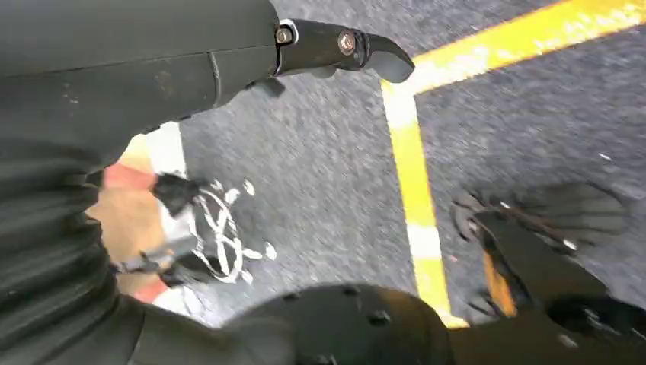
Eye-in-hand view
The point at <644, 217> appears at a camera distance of 54.6 cm.
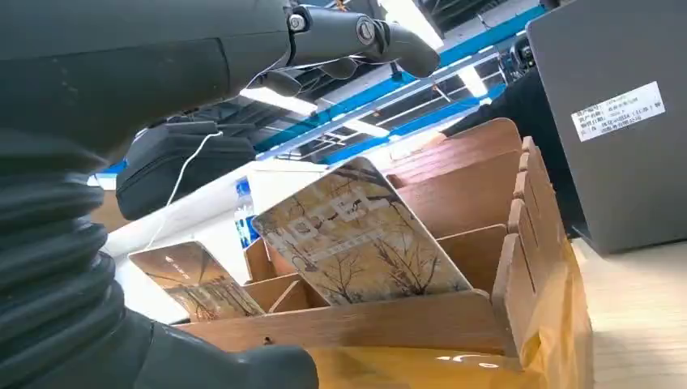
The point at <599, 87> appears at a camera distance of 31.0 cm.
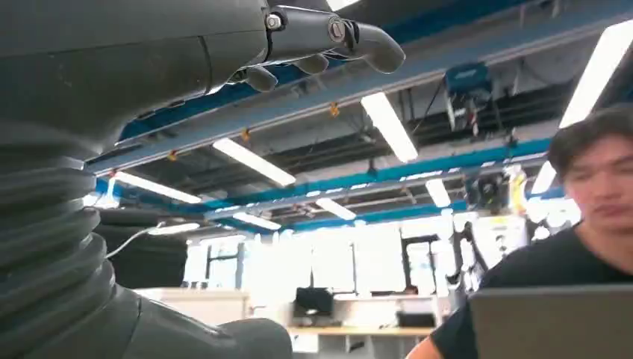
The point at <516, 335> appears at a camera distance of 22.3 cm.
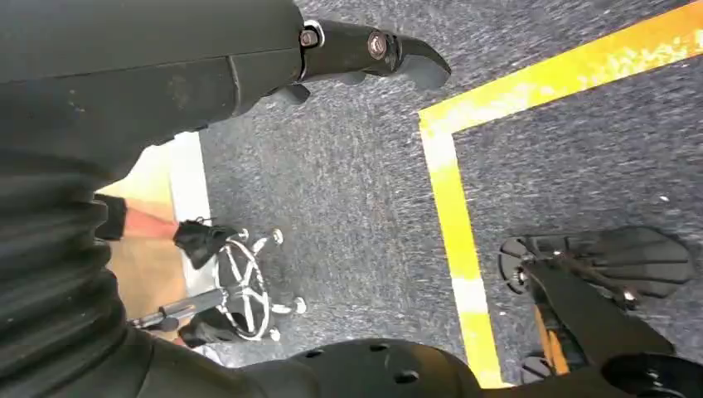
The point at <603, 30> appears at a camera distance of 59.2 cm.
